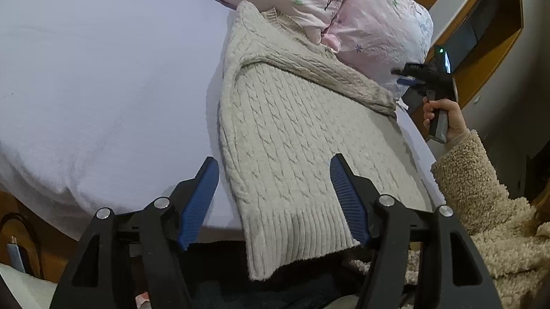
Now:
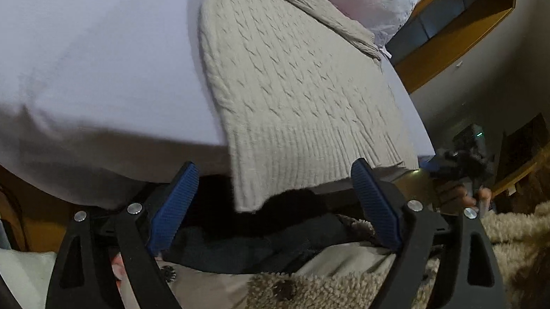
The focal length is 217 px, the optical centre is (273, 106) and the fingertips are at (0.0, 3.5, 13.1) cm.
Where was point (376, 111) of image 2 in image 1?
[388, 175]
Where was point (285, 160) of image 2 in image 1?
[293, 236]
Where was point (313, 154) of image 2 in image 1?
[320, 229]
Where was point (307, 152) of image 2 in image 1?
[315, 228]
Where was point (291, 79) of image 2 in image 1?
[302, 162]
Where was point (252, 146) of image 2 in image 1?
[263, 229]
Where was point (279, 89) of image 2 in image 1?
[290, 175]
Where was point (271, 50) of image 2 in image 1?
[284, 135]
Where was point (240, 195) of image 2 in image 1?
[252, 267]
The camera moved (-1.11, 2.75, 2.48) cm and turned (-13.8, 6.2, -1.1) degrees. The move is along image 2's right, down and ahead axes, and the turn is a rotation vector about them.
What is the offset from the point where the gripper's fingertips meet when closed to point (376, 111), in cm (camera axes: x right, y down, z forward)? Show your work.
Match in image 1: (388, 175)
Lens distortion: too large to triangulate
Depth by eye ≈ 29.4 cm
Right of the camera ≈ 15.1 cm
Down from the camera ≈ 0.8 cm
Offset = (right, down, depth) - fingertips = (15.1, 0.8, 29.4) - (0.0, 3.5, 13.1) = (15.1, -2.7, 16.3) cm
Is that point where the fingertips would close? no
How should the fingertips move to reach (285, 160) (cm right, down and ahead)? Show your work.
Match in image 1: (293, 236)
Lens distortion: too large to triangulate
Depth by eye ≈ 14.4 cm
Right of the camera = (x - centre x) × depth / focal length = (285 - 273) × 14.4 / 217 = 0.8 cm
Down from the camera = (y - centre y) × depth / focal length = (160 - 106) × 14.4 / 217 = 3.6 cm
Offset = (right, down, depth) - fingertips = (0.8, 3.6, 14.4) - (0.0, 3.5, 13.1) = (0.8, 0.1, 1.3) cm
Is that point where the fingertips would close? maybe
